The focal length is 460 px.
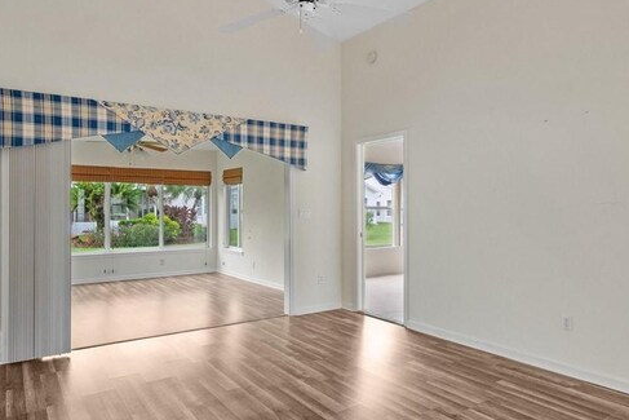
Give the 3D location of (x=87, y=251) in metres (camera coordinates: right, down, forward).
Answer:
(-4.01, 0.72, 8.39)

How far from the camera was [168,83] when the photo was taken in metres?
4.84

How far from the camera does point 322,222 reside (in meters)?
5.90

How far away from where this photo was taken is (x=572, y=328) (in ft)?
11.7

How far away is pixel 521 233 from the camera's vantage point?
154 inches

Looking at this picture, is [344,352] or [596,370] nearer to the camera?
[596,370]

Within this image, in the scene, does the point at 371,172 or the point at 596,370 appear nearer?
the point at 596,370

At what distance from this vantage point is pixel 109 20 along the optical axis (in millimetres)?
4536

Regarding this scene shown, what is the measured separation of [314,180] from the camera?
229 inches

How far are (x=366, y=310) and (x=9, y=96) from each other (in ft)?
14.2

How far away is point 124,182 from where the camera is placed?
859 centimetres

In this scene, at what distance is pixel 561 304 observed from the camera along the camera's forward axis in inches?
143

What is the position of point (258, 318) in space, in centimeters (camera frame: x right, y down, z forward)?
(-65, 129, 552)

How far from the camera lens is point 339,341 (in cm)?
455

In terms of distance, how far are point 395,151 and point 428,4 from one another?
411 centimetres

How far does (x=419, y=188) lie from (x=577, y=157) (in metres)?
1.72

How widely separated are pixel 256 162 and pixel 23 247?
427cm

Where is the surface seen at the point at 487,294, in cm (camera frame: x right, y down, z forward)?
(162, 78, 421)

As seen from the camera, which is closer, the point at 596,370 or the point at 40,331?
the point at 596,370

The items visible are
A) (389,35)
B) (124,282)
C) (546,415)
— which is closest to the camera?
(546,415)

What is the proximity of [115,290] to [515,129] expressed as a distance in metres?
6.42

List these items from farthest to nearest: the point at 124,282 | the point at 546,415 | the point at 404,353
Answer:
the point at 124,282, the point at 404,353, the point at 546,415

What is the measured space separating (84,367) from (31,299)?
80 cm
